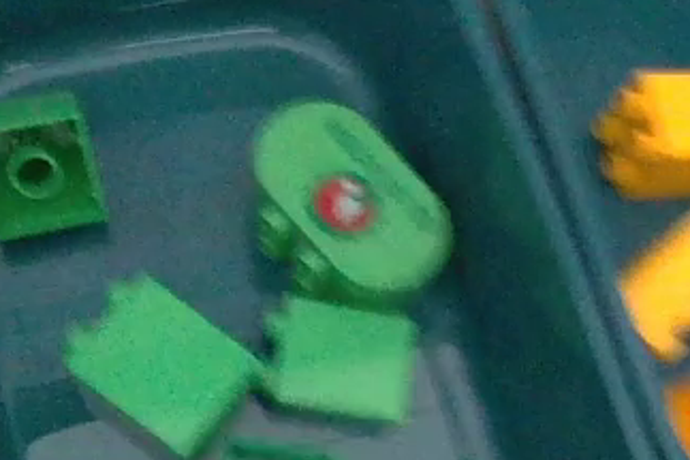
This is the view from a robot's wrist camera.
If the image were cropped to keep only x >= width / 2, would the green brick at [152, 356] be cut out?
yes
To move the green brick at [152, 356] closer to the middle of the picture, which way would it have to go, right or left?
right
